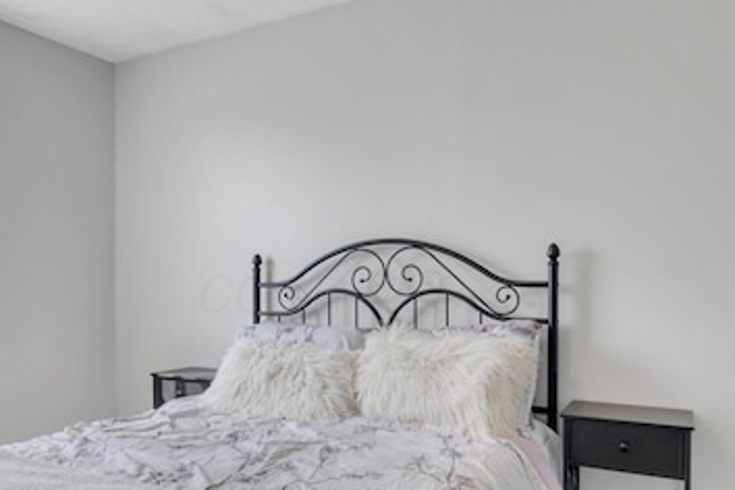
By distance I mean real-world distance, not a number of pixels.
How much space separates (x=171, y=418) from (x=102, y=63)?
8.88 feet

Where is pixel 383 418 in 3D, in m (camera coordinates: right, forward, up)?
(0.06, 2.47, -0.69)

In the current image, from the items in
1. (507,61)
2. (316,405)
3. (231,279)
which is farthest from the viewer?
(231,279)

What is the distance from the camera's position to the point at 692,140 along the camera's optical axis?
8.74ft

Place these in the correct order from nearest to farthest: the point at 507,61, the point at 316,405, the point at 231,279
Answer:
1. the point at 316,405
2. the point at 507,61
3. the point at 231,279

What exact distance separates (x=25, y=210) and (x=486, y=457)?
2958mm

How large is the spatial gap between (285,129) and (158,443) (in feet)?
6.59

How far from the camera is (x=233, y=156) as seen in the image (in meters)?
3.76

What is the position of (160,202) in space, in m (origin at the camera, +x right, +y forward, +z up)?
(-1.34, 4.01, 0.27)

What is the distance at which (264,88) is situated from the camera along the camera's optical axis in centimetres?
367

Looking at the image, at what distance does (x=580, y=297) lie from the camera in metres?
2.79

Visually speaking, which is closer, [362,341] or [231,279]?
[362,341]

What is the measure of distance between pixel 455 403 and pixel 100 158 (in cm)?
297

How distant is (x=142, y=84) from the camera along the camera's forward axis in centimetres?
413

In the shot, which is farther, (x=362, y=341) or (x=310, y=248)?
(x=310, y=248)

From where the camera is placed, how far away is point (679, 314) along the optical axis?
2.63 m

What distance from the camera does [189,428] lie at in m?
2.36

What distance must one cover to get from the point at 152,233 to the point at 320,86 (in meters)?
1.48

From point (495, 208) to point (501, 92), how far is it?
0.54 metres

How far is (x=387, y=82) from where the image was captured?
3309mm

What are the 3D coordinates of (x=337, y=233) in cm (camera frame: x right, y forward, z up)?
(-17, 339, 6)

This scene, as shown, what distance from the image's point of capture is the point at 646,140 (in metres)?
2.74

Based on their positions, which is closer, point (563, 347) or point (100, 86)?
point (563, 347)
